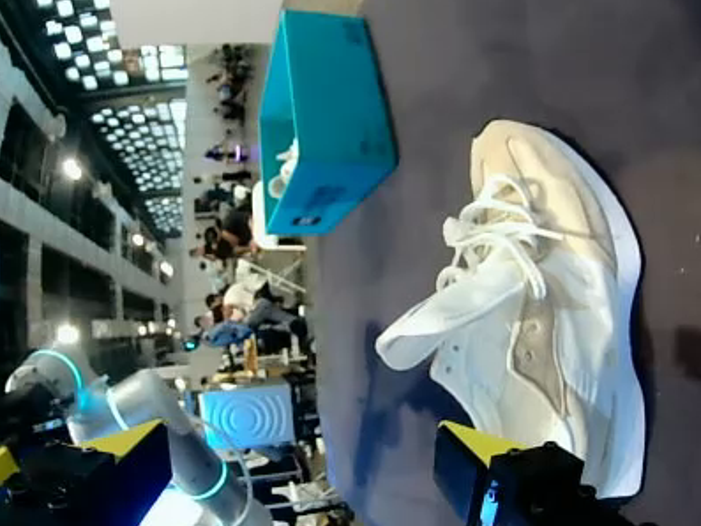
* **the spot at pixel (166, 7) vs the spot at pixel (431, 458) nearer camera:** The spot at pixel (431, 458)
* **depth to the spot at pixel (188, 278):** 22.1 feet
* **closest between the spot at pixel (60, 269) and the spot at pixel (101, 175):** The spot at pixel (60, 269)
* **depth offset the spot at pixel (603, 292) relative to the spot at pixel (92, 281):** -20.5 feet
